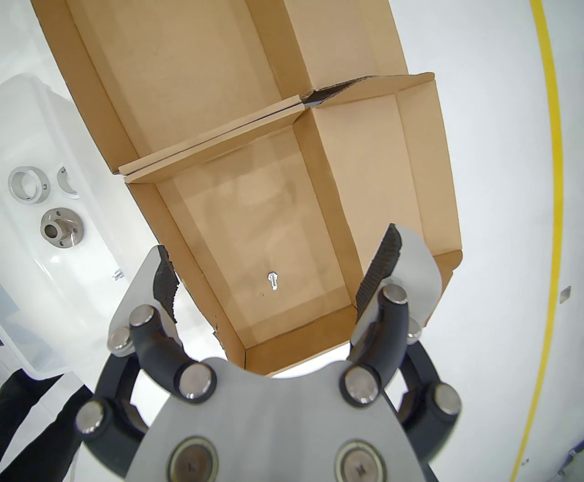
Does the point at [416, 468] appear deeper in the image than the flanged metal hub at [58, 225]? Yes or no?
no
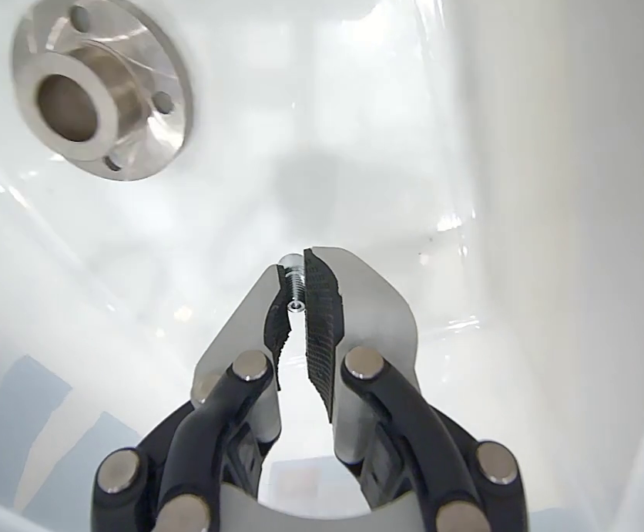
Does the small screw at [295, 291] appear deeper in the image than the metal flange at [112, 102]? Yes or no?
yes
